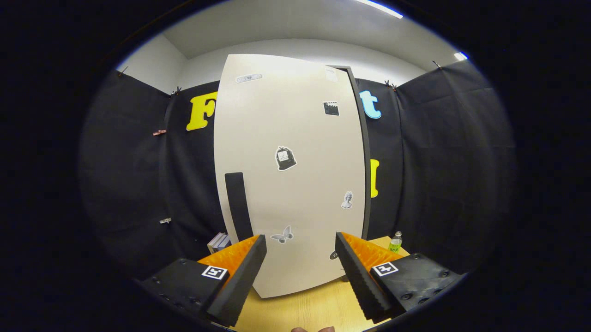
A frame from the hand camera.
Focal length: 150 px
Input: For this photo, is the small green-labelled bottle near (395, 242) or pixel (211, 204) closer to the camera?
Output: the small green-labelled bottle near (395, 242)
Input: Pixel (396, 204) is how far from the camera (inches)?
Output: 39.6 in
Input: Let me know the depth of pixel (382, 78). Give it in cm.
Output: 97.2 cm
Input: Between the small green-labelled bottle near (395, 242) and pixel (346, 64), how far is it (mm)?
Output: 1499 mm
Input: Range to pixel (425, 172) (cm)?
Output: 78.9 cm
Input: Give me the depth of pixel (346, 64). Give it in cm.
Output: 93.8 cm
